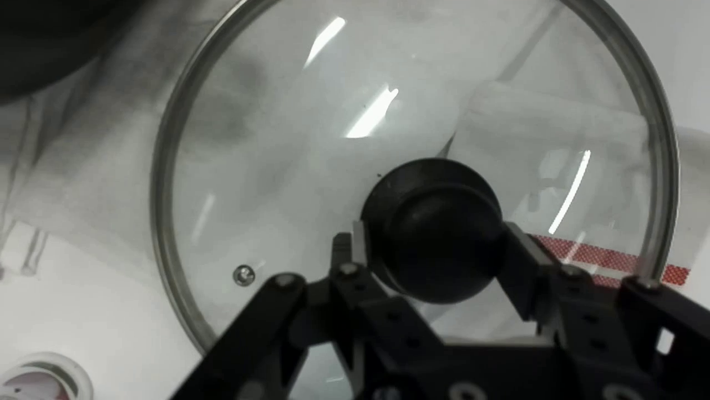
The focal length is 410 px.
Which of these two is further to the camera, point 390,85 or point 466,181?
point 390,85

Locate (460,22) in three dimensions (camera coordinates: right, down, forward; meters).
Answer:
(0.049, -0.085, 0.193)

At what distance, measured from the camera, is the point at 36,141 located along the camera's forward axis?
0.616 ft

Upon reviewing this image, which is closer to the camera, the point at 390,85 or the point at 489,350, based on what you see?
the point at 489,350

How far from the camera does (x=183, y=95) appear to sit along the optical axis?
188mm

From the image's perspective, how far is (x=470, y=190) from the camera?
15.9 centimetres

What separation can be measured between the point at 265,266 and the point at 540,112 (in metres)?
0.16

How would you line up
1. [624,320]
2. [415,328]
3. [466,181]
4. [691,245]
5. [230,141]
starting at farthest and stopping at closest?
[691,245] > [230,141] > [466,181] > [624,320] > [415,328]

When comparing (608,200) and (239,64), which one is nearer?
(239,64)

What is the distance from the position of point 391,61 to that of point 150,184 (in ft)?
0.42

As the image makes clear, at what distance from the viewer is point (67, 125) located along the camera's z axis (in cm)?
18.9

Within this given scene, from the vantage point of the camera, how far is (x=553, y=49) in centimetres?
19.9

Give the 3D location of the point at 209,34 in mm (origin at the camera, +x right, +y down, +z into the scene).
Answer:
(-66, -76, 184)

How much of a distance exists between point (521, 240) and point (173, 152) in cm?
15.8

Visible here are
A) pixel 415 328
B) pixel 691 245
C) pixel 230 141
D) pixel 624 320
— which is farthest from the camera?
pixel 691 245

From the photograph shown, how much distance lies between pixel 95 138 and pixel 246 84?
75mm

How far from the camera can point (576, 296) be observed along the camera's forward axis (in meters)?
0.11

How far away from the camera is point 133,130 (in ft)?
0.63

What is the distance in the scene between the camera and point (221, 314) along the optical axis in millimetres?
208

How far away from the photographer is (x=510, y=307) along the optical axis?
21.6cm

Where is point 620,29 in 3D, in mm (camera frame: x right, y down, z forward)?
(124, -81, 191)

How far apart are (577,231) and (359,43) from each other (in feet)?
0.48

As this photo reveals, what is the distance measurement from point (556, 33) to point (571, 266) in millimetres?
127
